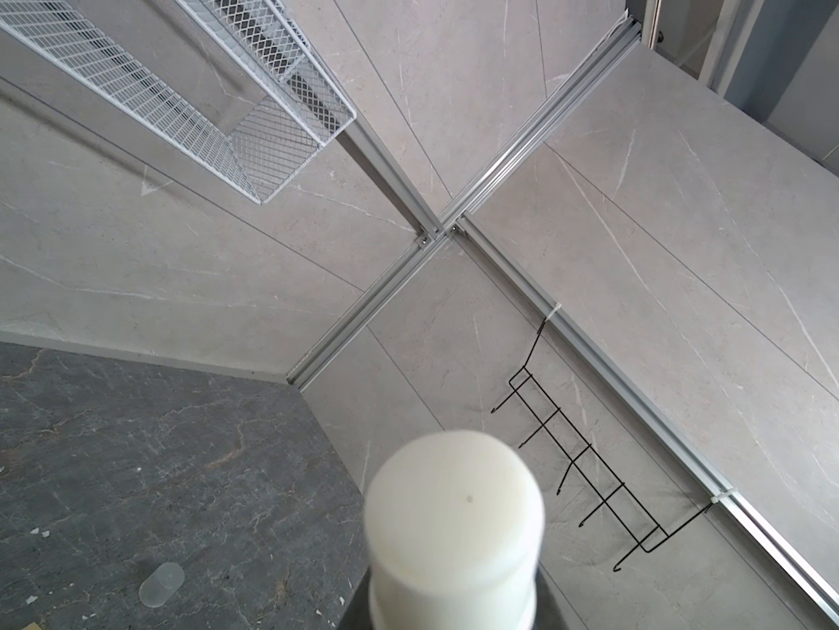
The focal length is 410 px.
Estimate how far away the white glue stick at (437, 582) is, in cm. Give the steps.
True size ≈ 2.2 cm
Opposite edges: (370, 582), (534, 582)
Size in pixels = 534 − 370 = 164 px
Depth = focal length × true size / size in pixels = 410 × 2.2 / 164 = 5.5 cm
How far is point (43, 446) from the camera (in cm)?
38.2
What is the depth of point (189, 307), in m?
0.59
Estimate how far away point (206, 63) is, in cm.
40.3
